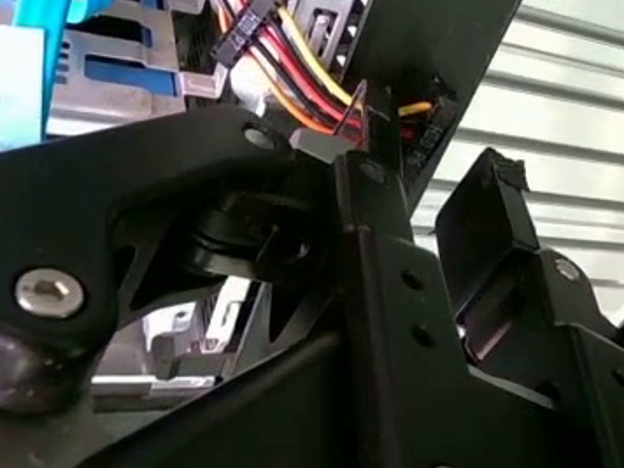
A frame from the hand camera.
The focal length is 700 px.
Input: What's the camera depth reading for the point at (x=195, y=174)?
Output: 9.7 cm
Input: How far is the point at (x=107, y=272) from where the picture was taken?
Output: 7.6 cm
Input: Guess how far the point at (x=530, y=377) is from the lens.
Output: 10.3 cm
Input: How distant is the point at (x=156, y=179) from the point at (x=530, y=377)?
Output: 6.1 cm
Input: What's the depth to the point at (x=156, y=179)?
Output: 9.2 cm
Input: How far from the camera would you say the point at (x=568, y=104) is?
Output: 40.1 cm
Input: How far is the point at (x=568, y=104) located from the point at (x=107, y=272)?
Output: 37.8 cm
